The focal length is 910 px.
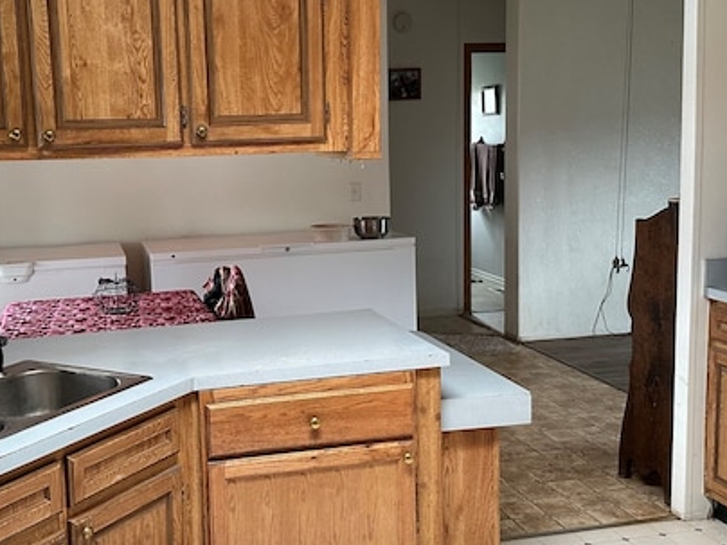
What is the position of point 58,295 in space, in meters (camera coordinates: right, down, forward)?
(-1.60, 0.12, 4.66)

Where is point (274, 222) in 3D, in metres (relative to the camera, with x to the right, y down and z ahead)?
(-0.56, -0.31, 5.62)

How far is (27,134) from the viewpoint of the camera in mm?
2332

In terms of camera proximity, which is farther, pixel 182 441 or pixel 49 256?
pixel 49 256

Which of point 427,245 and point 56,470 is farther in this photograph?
point 427,245

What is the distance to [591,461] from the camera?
163 inches

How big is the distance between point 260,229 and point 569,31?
2.46 meters

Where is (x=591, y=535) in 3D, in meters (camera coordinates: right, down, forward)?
(0.82, 0.96, 3.44)

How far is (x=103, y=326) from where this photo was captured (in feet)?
11.5

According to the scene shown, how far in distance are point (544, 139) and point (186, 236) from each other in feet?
8.17

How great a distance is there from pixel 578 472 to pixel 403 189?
3.46 m

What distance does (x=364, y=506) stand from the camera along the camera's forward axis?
8.20ft

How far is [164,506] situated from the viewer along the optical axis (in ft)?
7.41

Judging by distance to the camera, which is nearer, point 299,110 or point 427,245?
point 299,110

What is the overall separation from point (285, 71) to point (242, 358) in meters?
0.81

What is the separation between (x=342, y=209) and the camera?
5.75 m

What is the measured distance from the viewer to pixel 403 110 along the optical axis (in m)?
6.95

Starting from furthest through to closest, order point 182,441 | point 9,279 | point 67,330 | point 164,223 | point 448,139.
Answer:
point 448,139
point 164,223
point 9,279
point 67,330
point 182,441

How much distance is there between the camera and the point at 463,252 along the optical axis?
726cm

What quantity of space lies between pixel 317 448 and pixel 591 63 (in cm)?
453

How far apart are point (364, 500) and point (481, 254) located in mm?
6869

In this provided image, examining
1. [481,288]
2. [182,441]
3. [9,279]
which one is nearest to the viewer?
[182,441]

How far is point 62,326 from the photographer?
3.50m
